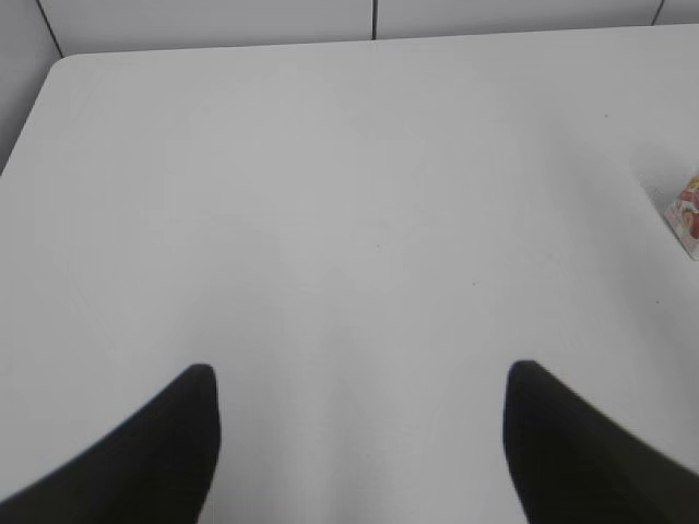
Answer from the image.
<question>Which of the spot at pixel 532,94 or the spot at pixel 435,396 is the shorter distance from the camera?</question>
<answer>the spot at pixel 435,396</answer>
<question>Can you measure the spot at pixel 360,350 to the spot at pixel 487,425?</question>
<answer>0.101 m</answer>
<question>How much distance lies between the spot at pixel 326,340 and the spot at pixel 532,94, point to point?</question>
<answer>0.395 m</answer>
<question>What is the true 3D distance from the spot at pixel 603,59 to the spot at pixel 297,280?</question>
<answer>0.493 m</answer>
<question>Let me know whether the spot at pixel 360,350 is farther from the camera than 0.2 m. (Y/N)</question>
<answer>Y</answer>
